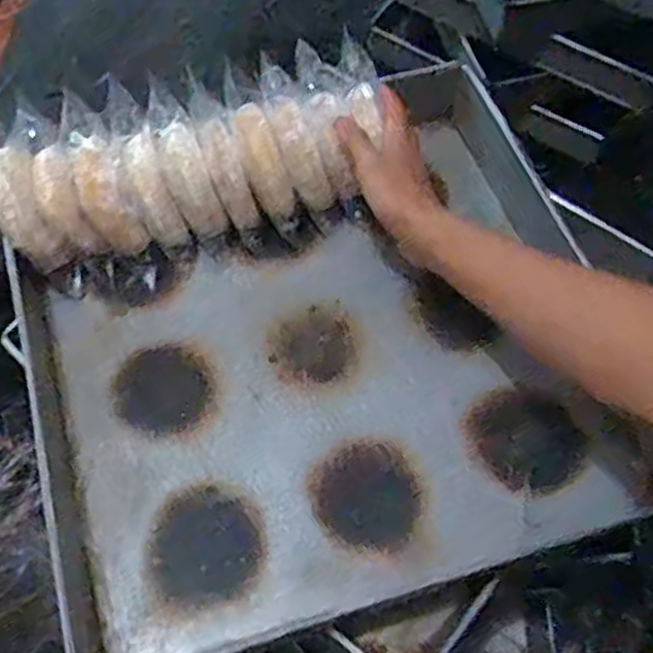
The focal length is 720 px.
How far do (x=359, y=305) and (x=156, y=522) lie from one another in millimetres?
235

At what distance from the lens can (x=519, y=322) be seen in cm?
48.2

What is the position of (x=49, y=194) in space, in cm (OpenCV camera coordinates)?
(-20.1, -9.6, 52.1)

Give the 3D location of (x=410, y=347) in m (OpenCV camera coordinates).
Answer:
(0.067, 0.017, 0.579)

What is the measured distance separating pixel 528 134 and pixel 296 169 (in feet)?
2.069

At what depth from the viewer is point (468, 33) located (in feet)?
3.339

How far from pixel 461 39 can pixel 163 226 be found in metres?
0.654

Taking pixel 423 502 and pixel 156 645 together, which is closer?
pixel 156 645

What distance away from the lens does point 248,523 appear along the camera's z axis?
0.496 m

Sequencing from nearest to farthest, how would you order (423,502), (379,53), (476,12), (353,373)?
(423,502) → (353,373) → (476,12) → (379,53)

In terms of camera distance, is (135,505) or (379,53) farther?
(379,53)

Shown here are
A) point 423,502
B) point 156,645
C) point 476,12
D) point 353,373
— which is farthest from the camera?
point 476,12

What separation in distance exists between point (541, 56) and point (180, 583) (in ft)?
2.691

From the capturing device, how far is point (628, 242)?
2.054ft

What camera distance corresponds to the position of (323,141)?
1.835 feet

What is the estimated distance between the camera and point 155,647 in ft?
1.488

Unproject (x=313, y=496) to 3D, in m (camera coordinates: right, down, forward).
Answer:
(-0.009, 0.122, 0.510)

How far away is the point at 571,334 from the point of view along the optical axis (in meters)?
0.462

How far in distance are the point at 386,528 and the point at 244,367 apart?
16.2 centimetres

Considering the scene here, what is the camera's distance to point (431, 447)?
530mm

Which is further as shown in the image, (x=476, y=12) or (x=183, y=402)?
(x=476, y=12)

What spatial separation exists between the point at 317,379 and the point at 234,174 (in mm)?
171

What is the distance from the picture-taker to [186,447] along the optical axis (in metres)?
0.523
